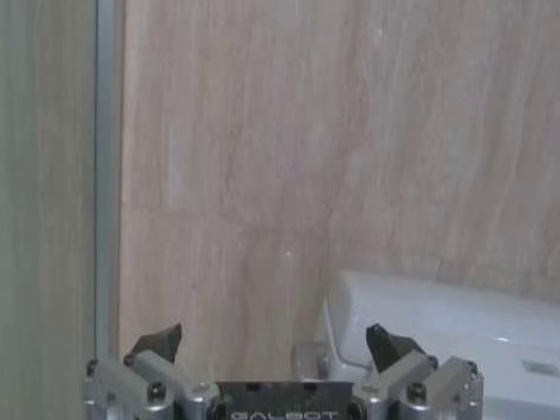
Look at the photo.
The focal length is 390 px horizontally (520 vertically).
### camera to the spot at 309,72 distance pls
Approx. 68.3 centimetres

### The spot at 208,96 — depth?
Approx. 68.0 centimetres

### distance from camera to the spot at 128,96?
Approx. 65.9 centimetres

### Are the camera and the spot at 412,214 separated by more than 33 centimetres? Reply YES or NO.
YES

